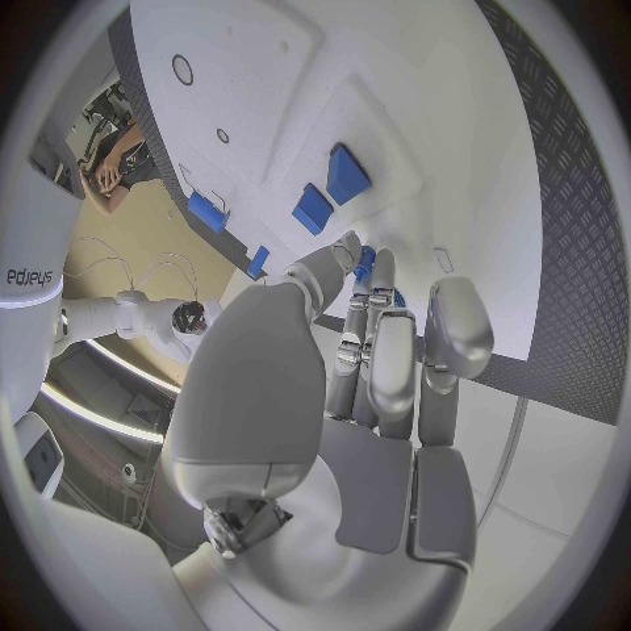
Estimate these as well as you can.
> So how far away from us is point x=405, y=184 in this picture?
Its depth is about 3 inches.
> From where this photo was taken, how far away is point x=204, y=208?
The depth is 8 inches.
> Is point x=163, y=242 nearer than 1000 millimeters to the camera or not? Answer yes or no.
no
